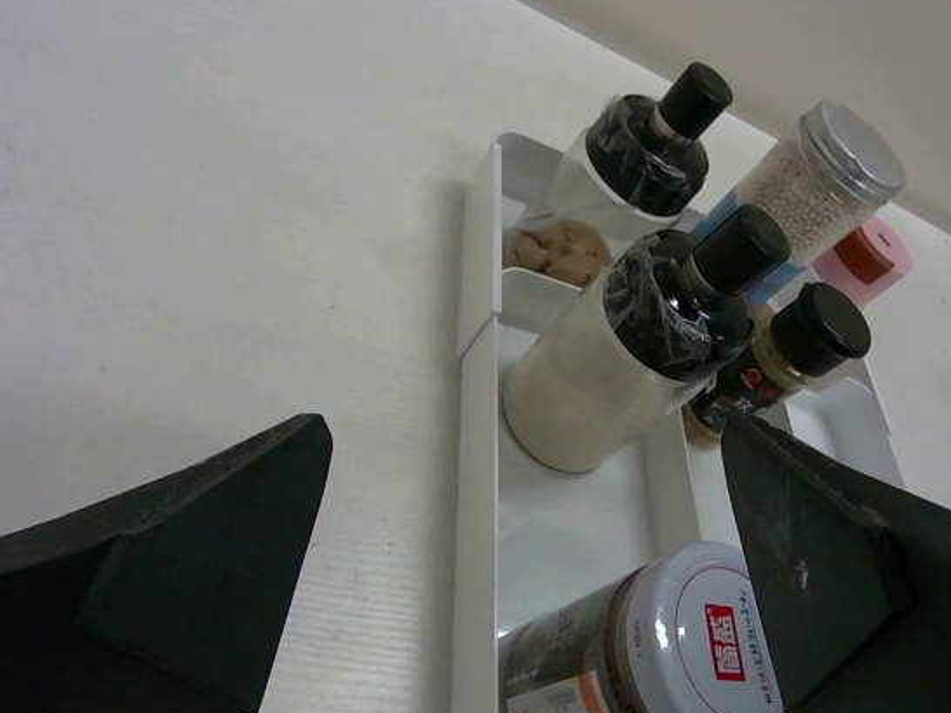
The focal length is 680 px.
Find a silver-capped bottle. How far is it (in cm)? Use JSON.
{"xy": [819, 171], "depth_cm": 31.5}
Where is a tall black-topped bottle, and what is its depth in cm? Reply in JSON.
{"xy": [654, 143], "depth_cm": 30.0}
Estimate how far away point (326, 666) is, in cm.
22.9
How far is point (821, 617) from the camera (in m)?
0.097
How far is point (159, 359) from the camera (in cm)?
25.7
